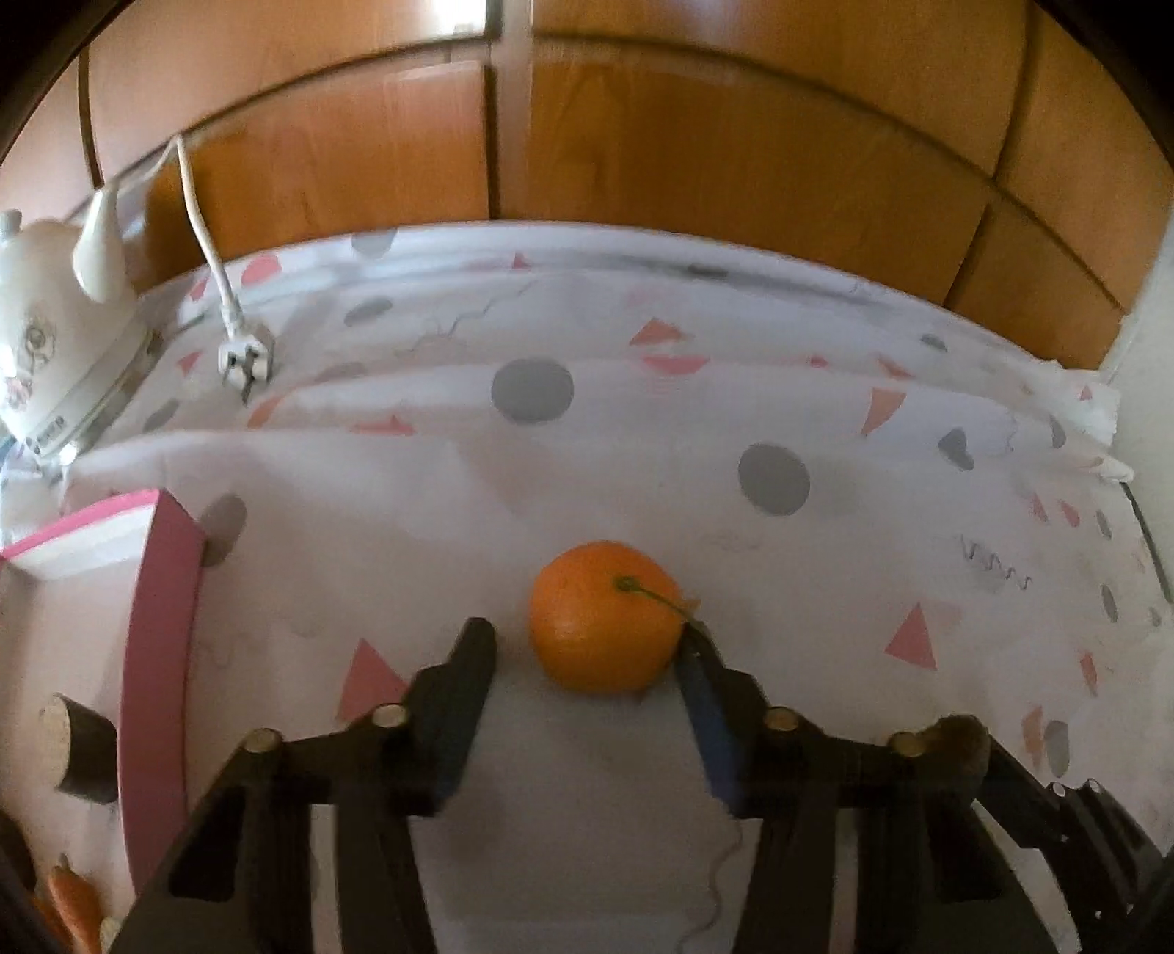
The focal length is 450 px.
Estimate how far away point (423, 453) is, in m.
0.150
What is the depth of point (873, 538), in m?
0.154
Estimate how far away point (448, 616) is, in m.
0.124
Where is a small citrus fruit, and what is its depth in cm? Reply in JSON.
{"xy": [605, 610], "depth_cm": 10.0}
